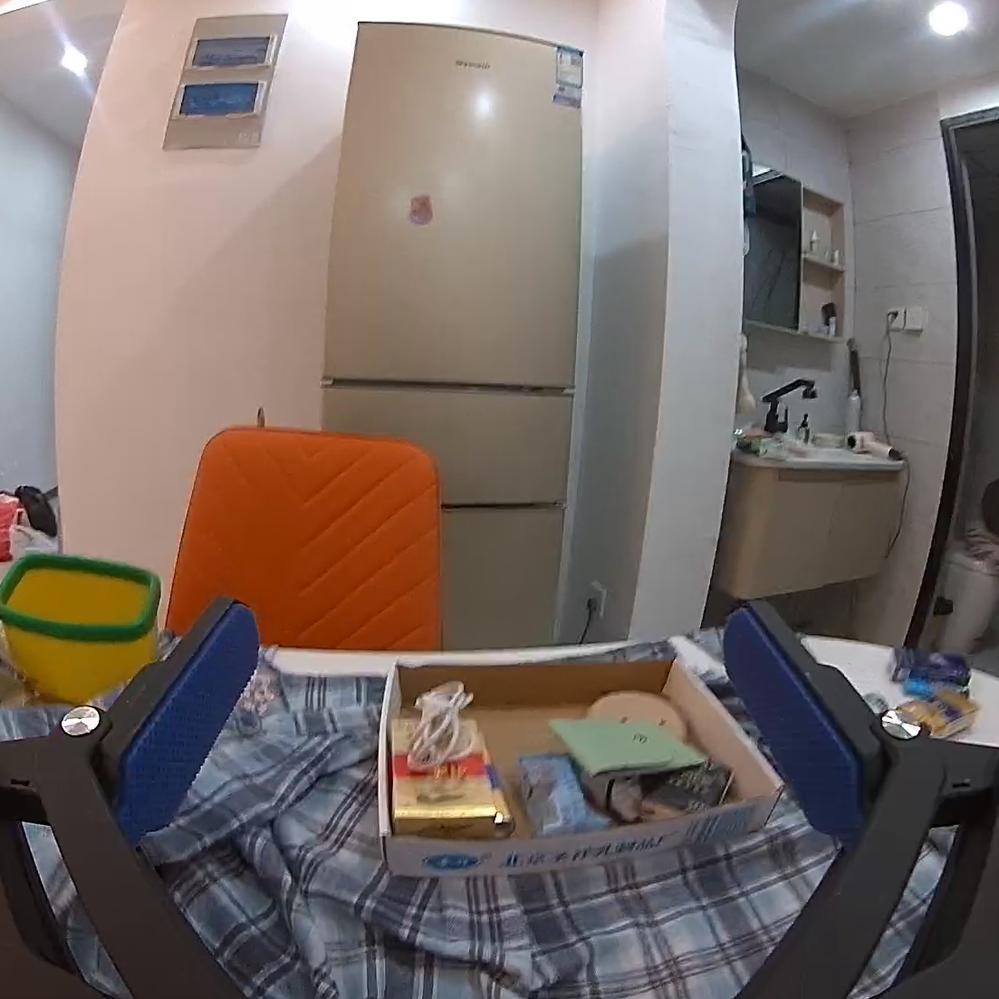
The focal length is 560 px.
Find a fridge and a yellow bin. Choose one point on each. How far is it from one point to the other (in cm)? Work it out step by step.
Fridge: pixel (456, 202), depth ≈ 103.7 cm
Yellow bin: pixel (99, 648), depth ≈ 29.9 cm
Offset across the image ≈ 65.4 cm
Depth offset = 103.7 - 29.9 = 73.8 cm
Straight-line distance = √(offset across the image² + depth offset²) = √(65.4² + 73.8²) = 98.6 cm
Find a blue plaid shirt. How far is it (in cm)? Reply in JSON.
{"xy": [270, 857], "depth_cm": 21.0}
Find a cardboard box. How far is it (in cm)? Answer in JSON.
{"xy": [516, 697], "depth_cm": 41.2}
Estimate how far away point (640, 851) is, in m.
0.24
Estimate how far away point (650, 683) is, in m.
0.42
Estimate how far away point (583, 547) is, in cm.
167.1
